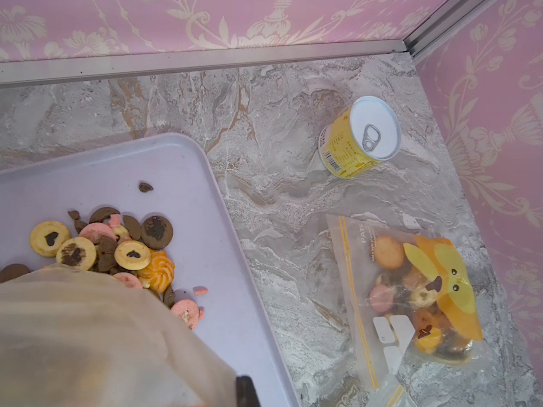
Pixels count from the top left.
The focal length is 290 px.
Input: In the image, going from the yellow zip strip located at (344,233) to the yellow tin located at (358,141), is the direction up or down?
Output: up
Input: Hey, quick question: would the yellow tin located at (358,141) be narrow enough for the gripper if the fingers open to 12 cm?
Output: yes
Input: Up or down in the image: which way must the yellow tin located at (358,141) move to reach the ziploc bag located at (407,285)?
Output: down
